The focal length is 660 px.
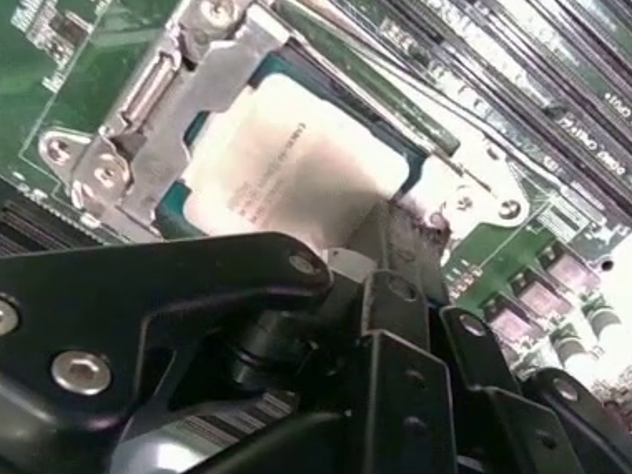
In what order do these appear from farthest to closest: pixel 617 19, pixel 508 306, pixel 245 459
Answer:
pixel 508 306, pixel 617 19, pixel 245 459

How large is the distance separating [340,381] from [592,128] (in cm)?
9.2

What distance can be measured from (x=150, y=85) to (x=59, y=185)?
39 millimetres

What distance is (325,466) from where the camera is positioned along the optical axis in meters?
0.080

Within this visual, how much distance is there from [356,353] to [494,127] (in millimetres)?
77

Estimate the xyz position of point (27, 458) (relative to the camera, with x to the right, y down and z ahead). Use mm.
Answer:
(-31, 24, 70)

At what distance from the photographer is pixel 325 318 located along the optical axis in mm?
117

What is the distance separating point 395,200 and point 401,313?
4.5cm

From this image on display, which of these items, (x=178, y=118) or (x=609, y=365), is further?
(x=609, y=365)

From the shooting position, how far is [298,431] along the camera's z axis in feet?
0.277

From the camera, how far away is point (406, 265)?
14.6 centimetres

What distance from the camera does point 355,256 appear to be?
0.145 m

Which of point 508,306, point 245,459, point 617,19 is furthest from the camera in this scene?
point 508,306

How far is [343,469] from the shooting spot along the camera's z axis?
7.8 cm

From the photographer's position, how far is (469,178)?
15.6 cm

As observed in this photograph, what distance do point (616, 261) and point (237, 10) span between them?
0.113 metres

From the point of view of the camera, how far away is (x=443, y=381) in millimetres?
97

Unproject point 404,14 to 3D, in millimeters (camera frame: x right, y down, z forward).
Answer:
(19, -47, 143)

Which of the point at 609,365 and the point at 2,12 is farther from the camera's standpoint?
the point at 609,365

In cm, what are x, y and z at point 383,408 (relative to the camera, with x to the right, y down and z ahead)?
(0.9, 2.2, 8.5)

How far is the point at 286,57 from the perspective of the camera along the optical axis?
0.473ft

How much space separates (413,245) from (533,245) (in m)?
0.036

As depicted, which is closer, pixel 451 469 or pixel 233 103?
pixel 451 469
